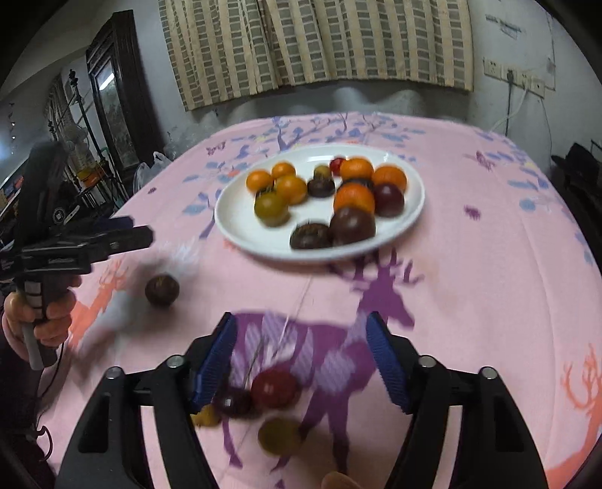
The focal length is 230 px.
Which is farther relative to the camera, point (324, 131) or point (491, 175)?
point (324, 131)

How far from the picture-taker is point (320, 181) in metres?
0.281

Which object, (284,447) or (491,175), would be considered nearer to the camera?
(284,447)

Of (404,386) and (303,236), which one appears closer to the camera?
(404,386)

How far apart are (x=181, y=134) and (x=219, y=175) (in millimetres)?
972

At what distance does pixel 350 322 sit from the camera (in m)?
0.174

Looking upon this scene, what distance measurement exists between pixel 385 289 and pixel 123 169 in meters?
2.019

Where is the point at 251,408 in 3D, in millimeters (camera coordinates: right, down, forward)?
(-37, 110, 139)

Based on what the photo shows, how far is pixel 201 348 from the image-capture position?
82 millimetres

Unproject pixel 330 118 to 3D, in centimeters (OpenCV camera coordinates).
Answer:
(7.1, -35.2, 51.6)

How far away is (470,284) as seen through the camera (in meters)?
0.169

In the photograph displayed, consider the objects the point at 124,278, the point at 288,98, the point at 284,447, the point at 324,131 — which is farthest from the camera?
the point at 288,98

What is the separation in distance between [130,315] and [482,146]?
0.684 meters

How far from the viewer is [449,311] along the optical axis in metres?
0.159

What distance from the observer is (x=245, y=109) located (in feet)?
3.306

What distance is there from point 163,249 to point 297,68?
0.824 meters

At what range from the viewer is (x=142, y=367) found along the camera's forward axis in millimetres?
169

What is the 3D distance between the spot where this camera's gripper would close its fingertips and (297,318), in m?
0.057

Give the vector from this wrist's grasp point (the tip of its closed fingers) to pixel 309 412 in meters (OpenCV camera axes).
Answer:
(0.003, 0.070, 0.003)

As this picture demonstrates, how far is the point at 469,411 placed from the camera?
52 mm

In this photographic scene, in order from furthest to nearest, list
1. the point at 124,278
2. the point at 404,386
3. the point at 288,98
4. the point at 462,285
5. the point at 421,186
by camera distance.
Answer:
the point at 288,98 → the point at 124,278 → the point at 421,186 → the point at 462,285 → the point at 404,386

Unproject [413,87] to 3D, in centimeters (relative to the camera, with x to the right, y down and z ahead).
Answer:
(45.8, -70.0, 68.6)

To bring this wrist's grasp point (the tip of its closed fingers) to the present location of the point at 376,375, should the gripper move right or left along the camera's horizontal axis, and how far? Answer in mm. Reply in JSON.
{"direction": "right", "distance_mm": 50}

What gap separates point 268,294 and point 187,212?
230mm

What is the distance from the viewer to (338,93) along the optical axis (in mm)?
826

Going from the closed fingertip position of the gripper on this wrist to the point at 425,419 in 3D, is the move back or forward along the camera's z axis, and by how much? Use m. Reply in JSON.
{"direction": "back", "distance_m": 0.083}

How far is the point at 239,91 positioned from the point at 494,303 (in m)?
1.103
